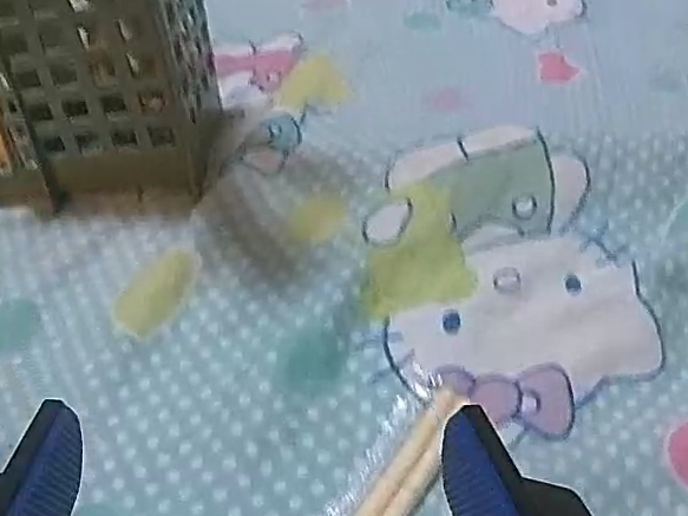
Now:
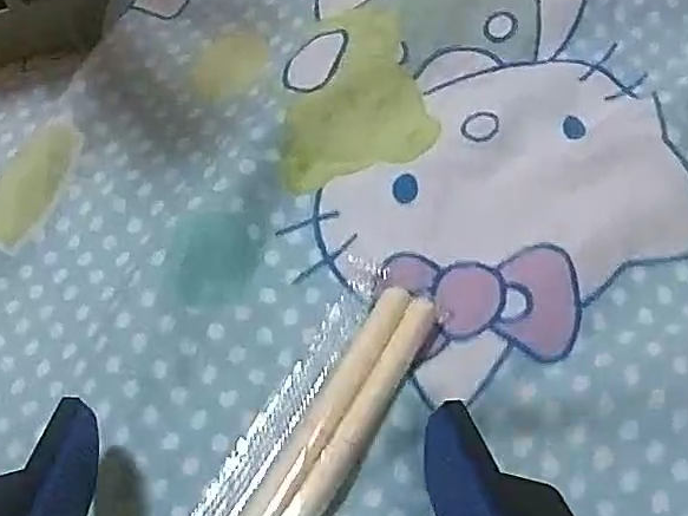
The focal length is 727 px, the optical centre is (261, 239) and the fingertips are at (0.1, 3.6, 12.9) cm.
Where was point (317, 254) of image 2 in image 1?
[386, 363]
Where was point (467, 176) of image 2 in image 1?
[496, 315]
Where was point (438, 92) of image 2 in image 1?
[477, 253]
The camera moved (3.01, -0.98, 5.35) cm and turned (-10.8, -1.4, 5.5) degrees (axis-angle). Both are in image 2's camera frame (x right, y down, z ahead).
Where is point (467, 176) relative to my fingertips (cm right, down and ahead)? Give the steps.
Same point in image 1: (496, 315)
Lens distortion: too large to triangulate
Depth by eye ~ 14.4 cm
Right of the camera = (x - centre x) * depth / focal length = (467 - 261) * 14.4 / 727 = 4.1 cm
Down from the camera = (y - centre y) * depth / focal length = (176 - 239) * 14.4 / 727 = -1.2 cm
Offset = (right, down, depth) - fingertips = (4.1, -1.2, 14.4) - (0.1, 3.6, 12.9) = (4.0, -4.8, 1.5) cm
Would closing now pinch that exact spot? no
